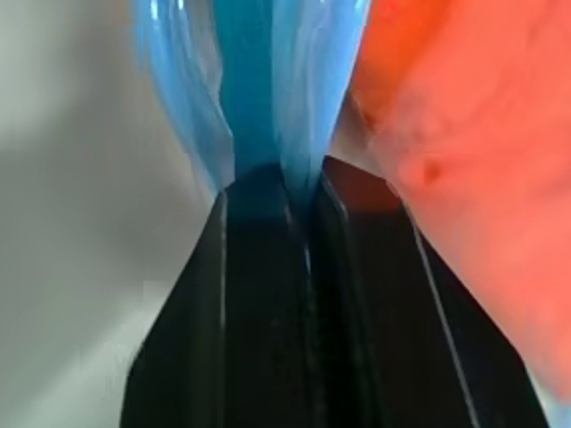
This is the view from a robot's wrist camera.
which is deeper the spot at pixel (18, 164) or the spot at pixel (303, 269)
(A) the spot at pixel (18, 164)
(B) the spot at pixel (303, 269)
(A) the spot at pixel (18, 164)
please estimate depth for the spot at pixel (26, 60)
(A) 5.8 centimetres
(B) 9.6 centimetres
(B) 9.6 centimetres
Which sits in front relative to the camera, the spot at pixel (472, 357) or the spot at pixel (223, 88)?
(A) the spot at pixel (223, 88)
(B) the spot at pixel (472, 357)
(B) the spot at pixel (472, 357)
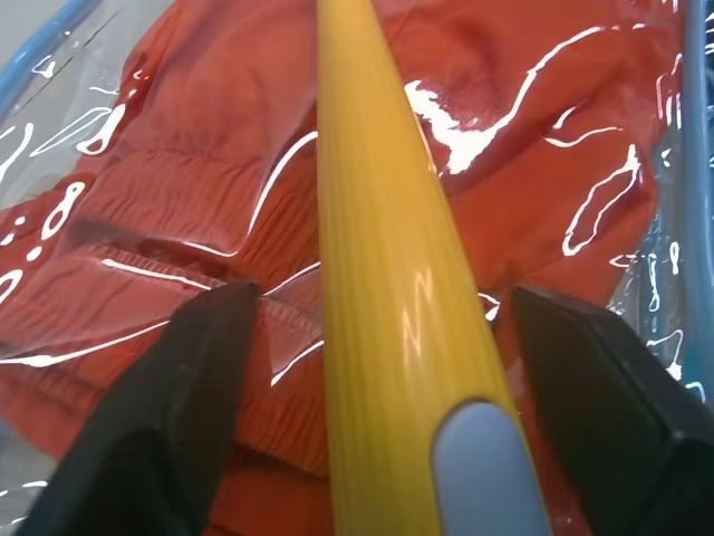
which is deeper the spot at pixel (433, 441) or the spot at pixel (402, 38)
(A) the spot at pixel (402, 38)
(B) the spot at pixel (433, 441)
(A) the spot at pixel (402, 38)
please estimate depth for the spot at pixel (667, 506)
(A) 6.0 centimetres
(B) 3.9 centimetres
(A) 6.0 centimetres
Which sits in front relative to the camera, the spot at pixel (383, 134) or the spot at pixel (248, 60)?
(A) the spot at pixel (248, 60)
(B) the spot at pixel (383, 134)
(B) the spot at pixel (383, 134)
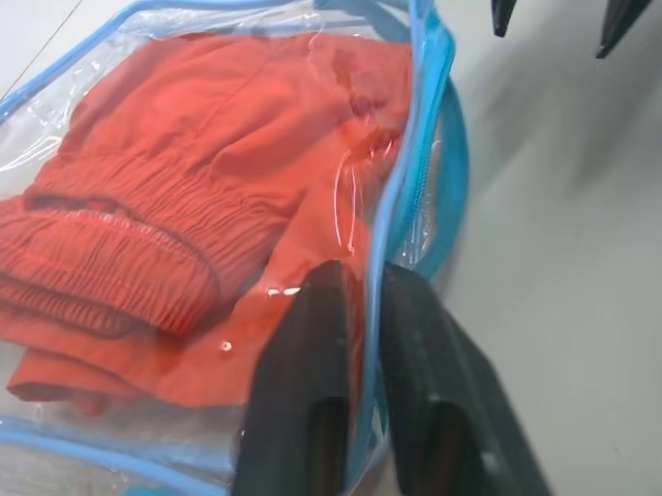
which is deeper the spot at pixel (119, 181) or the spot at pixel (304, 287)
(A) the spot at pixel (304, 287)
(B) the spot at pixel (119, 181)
(B) the spot at pixel (119, 181)
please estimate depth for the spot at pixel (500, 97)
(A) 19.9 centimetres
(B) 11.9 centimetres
(A) 19.9 centimetres
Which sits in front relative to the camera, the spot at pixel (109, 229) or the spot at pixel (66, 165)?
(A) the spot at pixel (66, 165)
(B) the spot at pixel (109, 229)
(B) the spot at pixel (109, 229)
